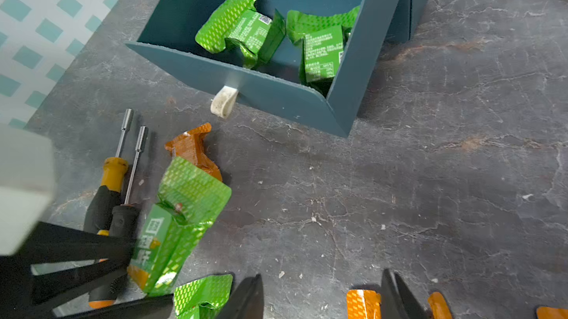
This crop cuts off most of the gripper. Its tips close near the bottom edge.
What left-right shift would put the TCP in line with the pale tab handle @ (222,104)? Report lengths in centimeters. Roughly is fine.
About 7 cm to the left, I think.
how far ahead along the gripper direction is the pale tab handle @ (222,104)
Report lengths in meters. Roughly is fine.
I'd say 0.13 m.
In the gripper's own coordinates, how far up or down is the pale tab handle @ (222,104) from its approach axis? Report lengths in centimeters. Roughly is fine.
The gripper should go 3 cm up.
